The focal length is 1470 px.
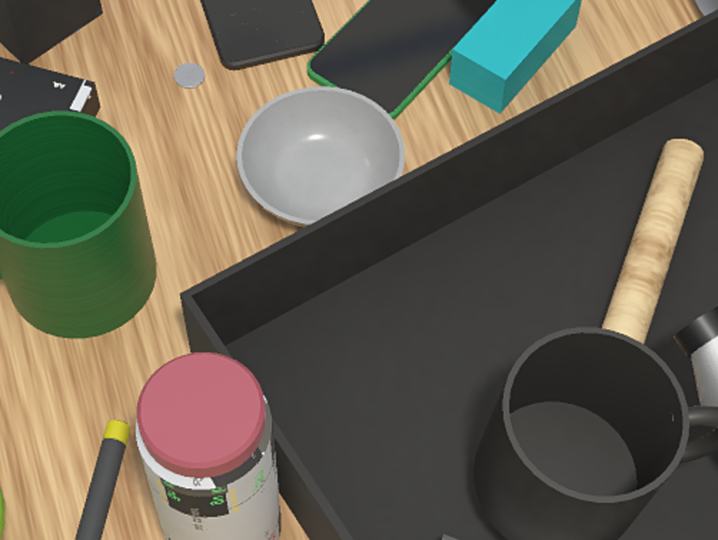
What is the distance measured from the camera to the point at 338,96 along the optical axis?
2.969ft

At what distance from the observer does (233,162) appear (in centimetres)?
91.3

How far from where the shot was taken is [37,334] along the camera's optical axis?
2.790ft

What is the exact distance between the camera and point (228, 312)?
81.6cm

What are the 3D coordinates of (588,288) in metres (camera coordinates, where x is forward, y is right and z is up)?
(0.867, 0.135, -0.011)

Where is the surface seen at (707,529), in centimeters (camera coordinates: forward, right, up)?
(79.1, 18.7, -13.9)

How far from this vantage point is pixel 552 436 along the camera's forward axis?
2.568ft

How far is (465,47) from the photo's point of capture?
0.92 m

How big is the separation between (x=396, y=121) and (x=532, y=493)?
314 millimetres

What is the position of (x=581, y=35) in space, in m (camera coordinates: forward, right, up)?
(0.968, 0.145, 0.153)

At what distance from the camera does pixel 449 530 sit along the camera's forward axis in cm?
78.9

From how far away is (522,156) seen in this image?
2.871ft

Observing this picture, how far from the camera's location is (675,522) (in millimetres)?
793
